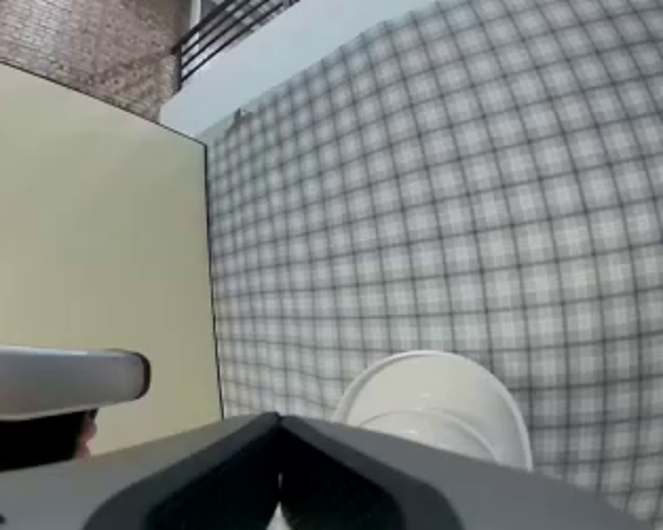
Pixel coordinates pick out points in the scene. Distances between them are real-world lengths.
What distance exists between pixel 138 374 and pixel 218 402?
3.947ft

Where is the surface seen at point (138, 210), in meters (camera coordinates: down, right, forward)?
(-0.191, -0.657, 0.957)

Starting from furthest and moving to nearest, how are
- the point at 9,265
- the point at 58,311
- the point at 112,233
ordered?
the point at 112,233, the point at 58,311, the point at 9,265

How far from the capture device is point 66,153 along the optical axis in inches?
28.78

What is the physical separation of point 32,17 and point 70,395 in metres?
3.317

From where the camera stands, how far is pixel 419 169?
73.7 centimetres

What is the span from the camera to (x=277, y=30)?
64.80 inches

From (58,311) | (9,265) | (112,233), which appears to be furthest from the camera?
(112,233)

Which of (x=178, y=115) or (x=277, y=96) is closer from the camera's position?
(x=277, y=96)

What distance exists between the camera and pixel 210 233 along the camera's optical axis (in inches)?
48.71

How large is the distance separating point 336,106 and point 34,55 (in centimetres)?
261.8

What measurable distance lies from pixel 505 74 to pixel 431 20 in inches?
9.74

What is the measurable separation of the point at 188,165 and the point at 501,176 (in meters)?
1.102

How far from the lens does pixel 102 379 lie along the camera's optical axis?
11.8cm

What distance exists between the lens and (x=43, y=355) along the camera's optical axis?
96 mm

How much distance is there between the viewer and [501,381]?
641mm

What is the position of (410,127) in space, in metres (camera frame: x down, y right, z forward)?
(-0.330, 0.198, 0.744)

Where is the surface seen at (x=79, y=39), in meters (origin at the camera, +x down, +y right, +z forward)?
(-1.982, -2.088, 1.859)

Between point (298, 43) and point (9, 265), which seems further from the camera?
point (298, 43)

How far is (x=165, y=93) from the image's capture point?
268.0 centimetres

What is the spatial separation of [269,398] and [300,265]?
0.485m

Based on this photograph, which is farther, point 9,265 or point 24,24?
point 24,24

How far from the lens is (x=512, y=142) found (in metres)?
0.630
